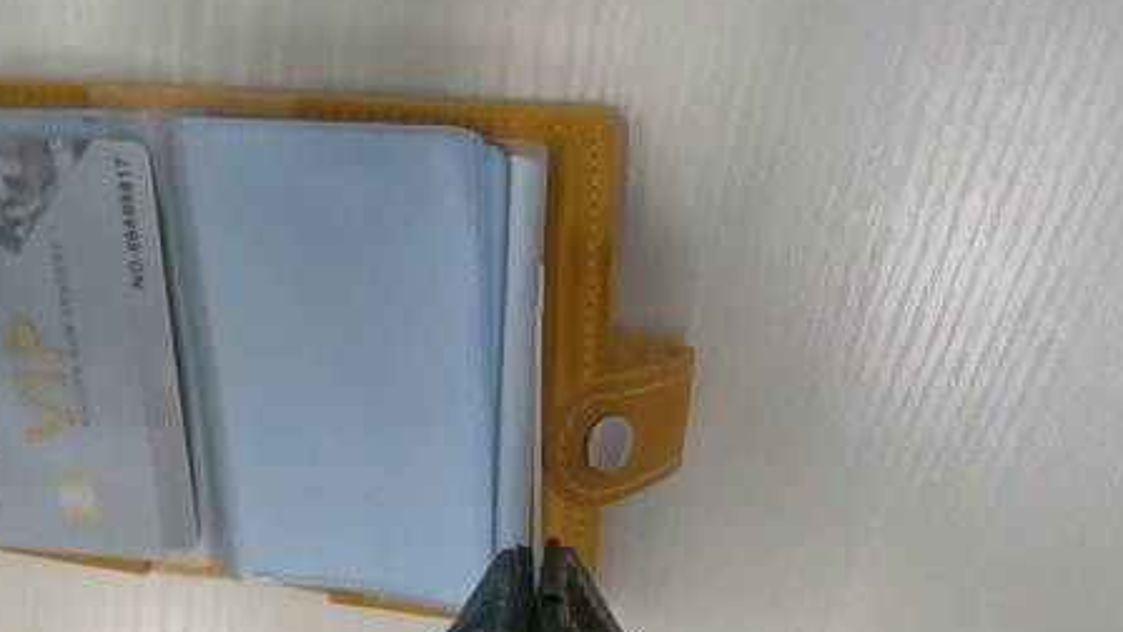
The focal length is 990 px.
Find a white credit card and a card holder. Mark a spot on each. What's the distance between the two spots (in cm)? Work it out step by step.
White credit card: pixel (21, 237), depth ~ 18.9 cm
Card holder: pixel (590, 357), depth ~ 18.1 cm
Difference in the image plane ~ 11.3 cm
Depth difference = 18.9 - 18.1 = 0.8 cm
Total distance = sqrt(difference in the image plane**2 + depth difference**2) = sqrt(11.3**2 + 0.8**2) = 11.3 cm
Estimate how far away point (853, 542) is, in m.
0.194
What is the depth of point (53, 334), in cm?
19.6
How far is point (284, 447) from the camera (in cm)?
19.4
